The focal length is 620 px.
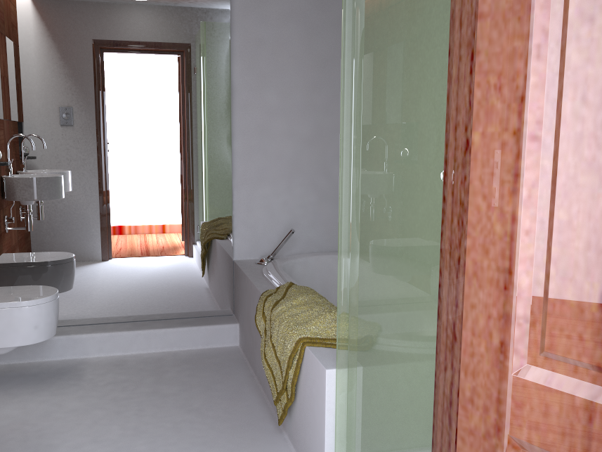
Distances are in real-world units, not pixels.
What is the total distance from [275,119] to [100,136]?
0.95 m

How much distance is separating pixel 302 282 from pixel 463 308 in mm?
2583

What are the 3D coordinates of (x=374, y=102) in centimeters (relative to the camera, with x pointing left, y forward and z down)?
(-19, 162, -32)

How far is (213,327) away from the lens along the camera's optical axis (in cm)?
342

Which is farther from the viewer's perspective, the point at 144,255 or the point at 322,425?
the point at 144,255

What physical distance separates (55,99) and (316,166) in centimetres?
146

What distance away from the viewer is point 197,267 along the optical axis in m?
3.52

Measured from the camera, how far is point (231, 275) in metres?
3.57

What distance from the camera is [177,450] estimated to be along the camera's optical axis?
2.30 metres

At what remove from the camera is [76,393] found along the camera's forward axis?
280cm

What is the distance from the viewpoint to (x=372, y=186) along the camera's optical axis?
1.65m

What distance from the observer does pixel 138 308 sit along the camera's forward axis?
3.46m

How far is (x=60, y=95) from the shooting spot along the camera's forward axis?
10.5 ft

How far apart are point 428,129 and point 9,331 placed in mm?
2168

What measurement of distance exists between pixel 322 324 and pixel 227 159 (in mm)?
1544

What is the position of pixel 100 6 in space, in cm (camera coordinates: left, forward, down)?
(103, 320, -112)

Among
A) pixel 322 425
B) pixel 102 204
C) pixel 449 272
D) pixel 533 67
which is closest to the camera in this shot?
pixel 533 67

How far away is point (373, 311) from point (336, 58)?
7.39 ft

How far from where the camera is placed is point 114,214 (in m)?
3.36

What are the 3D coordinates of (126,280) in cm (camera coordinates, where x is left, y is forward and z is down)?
(96, 342, 30)

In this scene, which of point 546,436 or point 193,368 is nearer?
point 546,436

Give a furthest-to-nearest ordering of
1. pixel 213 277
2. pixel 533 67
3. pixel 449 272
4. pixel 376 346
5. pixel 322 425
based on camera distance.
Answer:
pixel 213 277 → pixel 322 425 → pixel 376 346 → pixel 449 272 → pixel 533 67

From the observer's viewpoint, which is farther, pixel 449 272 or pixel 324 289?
pixel 324 289
